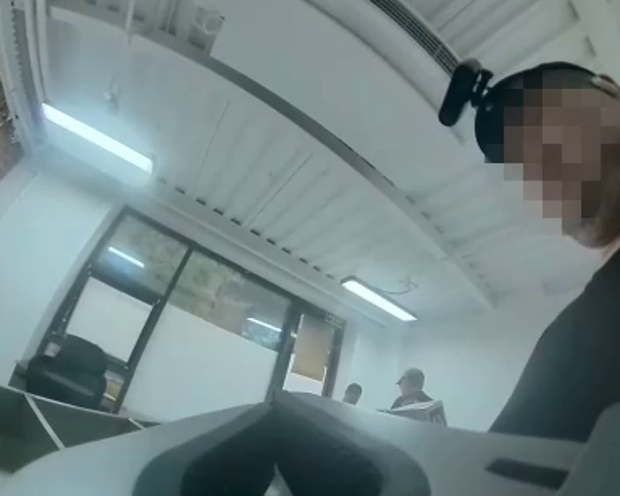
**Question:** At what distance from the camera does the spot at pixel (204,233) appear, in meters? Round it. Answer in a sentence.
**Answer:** The depth of the spot at pixel (204,233) is 2.75 m.

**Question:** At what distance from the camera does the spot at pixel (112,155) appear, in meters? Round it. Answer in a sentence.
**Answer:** The depth of the spot at pixel (112,155) is 2.08 m.

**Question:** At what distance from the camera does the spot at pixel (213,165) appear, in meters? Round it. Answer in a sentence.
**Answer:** The depth of the spot at pixel (213,165) is 2.10 m.

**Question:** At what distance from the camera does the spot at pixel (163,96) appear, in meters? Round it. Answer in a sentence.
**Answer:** The depth of the spot at pixel (163,96) is 1.56 m.

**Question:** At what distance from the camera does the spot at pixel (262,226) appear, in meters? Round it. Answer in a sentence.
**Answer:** The depth of the spot at pixel (262,226) is 2.74 m.

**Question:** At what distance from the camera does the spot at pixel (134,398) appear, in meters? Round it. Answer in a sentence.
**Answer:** The depth of the spot at pixel (134,398) is 1.78 m.

